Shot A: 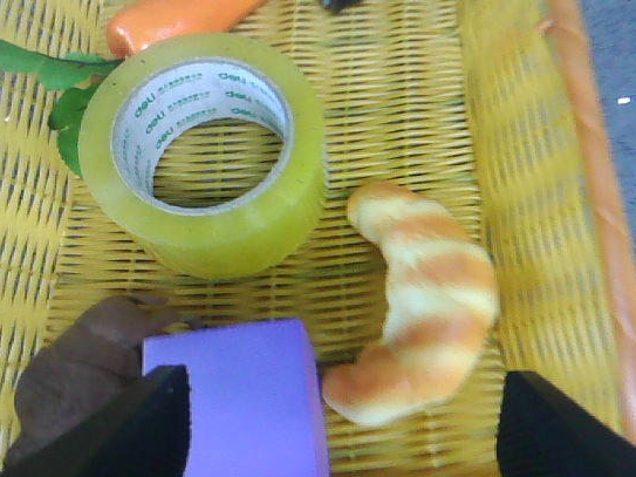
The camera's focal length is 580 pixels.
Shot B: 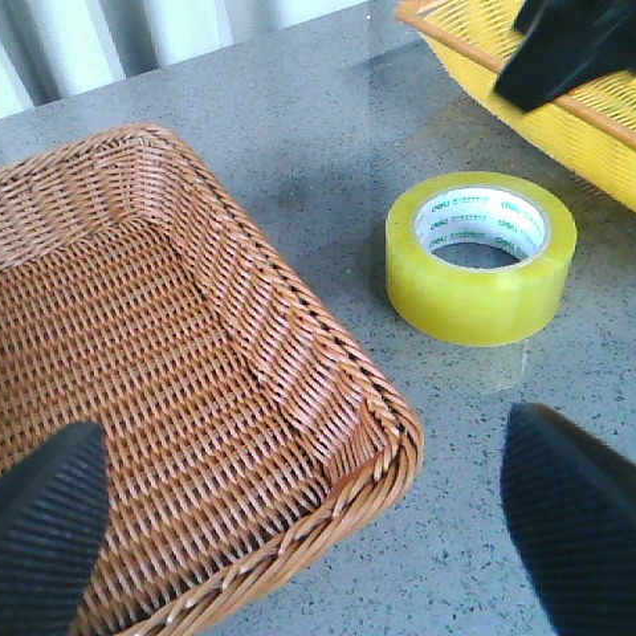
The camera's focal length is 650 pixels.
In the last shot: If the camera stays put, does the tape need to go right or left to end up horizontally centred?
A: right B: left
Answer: B
